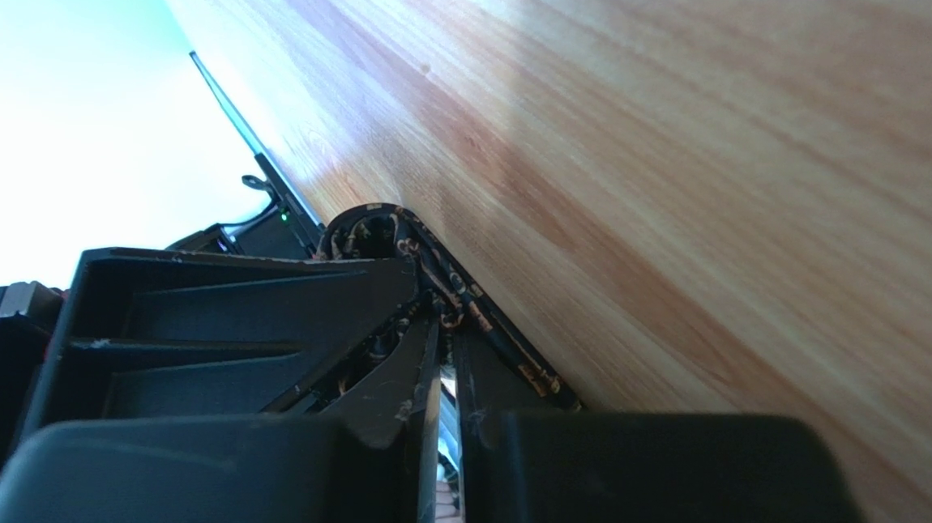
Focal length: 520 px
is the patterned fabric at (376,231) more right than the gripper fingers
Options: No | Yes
No
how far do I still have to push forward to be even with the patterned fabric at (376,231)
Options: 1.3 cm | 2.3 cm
2.3 cm
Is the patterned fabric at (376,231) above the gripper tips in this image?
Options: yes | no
yes
